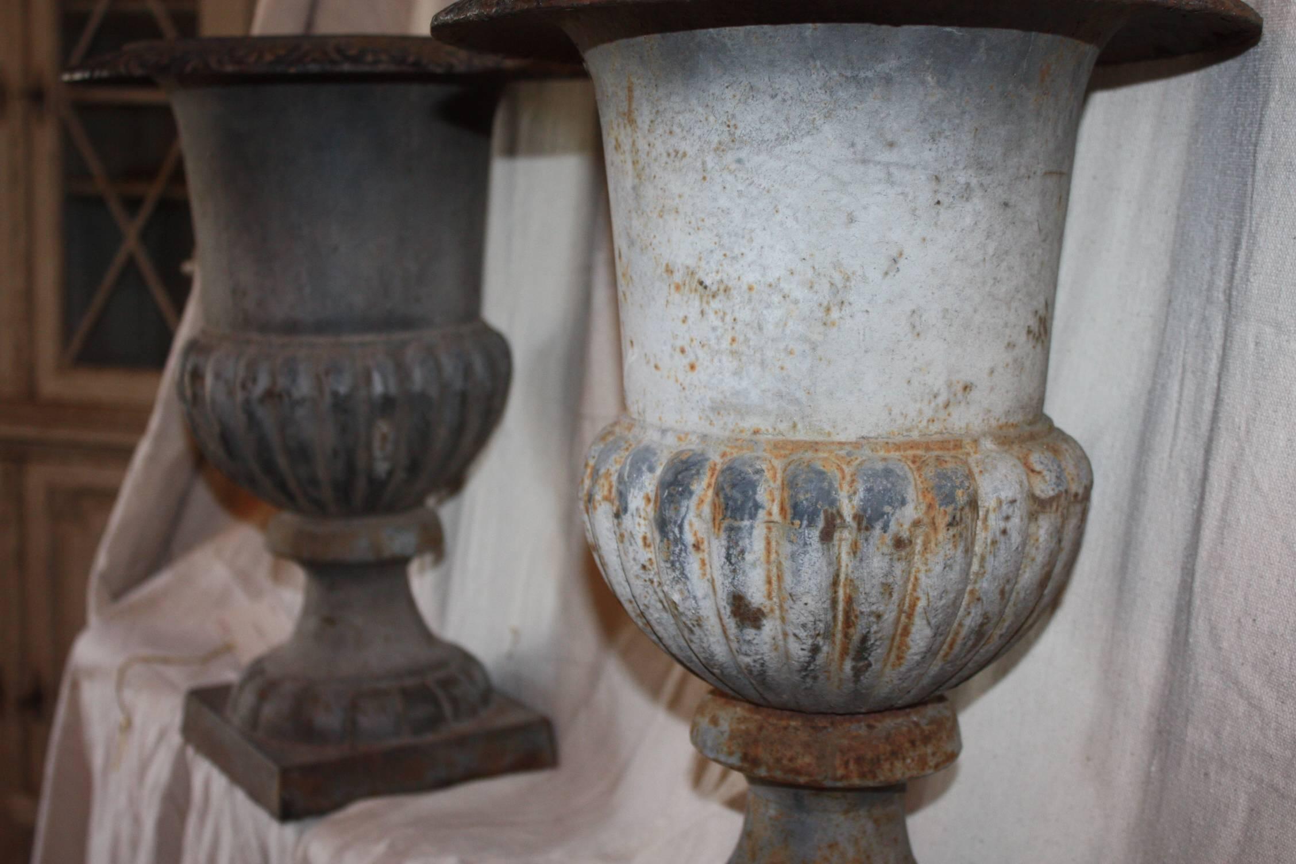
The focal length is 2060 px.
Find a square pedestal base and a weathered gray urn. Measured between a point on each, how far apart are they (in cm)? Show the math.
Square pedestal base: pixel (365, 766), depth ≈ 153.1 cm
Weathered gray urn: pixel (343, 393), depth ≈ 148.0 cm
Gap across the image ≈ 27.6 cm
Depth gap = 153.1 - 148.0 = 5.1 cm
Distance = √(gap across the image² + depth gap²) = √(27.6² + 5.1²) = 28.1 cm
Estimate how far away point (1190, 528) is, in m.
1.231
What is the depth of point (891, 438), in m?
1.105
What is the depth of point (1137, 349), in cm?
126.8
